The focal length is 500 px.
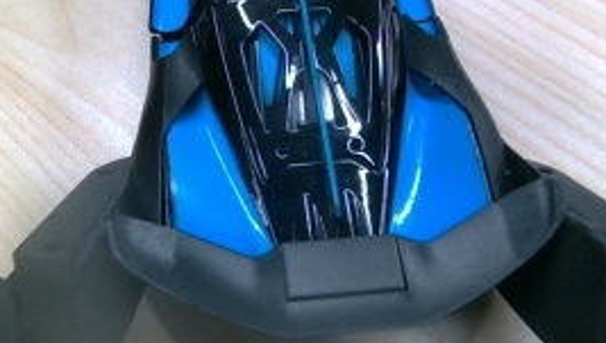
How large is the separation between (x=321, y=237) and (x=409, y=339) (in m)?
0.04

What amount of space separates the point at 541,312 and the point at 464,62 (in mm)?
74

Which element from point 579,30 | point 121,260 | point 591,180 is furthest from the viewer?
point 579,30

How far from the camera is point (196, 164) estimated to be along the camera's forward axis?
75mm

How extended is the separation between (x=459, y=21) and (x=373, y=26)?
0.190 feet

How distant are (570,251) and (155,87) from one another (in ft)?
0.23

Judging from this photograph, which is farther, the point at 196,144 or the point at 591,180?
the point at 591,180

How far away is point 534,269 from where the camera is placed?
7.9 cm

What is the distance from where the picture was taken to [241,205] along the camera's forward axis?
73 millimetres

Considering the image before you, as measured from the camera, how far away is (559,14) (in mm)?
142

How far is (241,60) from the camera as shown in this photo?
90 mm

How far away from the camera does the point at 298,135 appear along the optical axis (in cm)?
8.4

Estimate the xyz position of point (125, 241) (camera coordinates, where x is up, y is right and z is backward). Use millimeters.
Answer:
(-9, -22, -61)

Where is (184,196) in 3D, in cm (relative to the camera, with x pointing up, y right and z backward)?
(-0.4, -1.7, -6.9)

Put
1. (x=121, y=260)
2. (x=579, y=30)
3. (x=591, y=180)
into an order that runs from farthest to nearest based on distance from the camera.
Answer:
(x=579, y=30), (x=591, y=180), (x=121, y=260)

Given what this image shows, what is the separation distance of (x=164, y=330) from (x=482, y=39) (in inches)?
4.31

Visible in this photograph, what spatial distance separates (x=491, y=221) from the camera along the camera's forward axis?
0.07m

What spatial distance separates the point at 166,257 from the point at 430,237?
35mm

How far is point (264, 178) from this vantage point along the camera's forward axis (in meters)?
0.08

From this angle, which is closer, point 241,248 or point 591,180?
point 241,248

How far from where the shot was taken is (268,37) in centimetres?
9.1

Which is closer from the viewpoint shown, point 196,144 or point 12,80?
point 196,144

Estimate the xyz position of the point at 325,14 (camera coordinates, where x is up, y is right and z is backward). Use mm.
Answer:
(30, 4, -92)
